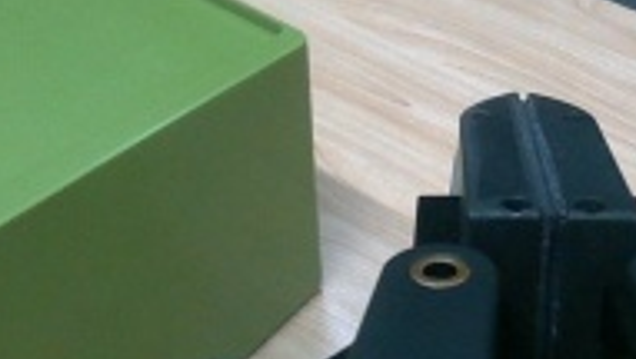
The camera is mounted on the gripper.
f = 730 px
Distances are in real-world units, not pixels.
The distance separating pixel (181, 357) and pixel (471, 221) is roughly 0.198 meters.
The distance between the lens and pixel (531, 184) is 0.084 meters.
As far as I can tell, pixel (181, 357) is 0.260 meters from the camera.
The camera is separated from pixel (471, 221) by 0.079 meters.
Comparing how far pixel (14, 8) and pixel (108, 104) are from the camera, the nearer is pixel (108, 104).
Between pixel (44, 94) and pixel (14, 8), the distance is 0.053 meters.
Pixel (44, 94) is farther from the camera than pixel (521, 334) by 0.139 meters.
